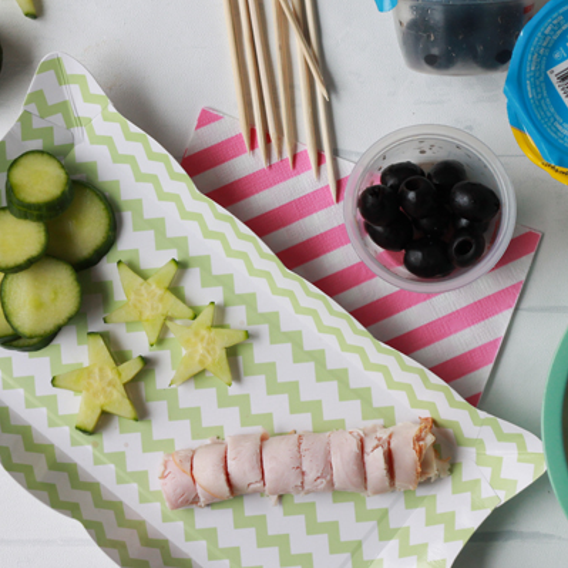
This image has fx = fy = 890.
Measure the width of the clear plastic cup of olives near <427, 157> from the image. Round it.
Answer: 7 cm
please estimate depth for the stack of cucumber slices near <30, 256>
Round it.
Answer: 34 cm
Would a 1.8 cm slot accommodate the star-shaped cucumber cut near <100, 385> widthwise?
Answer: Nope
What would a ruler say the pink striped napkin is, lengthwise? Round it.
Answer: 15 cm
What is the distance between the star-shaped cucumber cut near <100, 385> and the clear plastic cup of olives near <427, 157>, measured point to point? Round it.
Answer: 16 cm
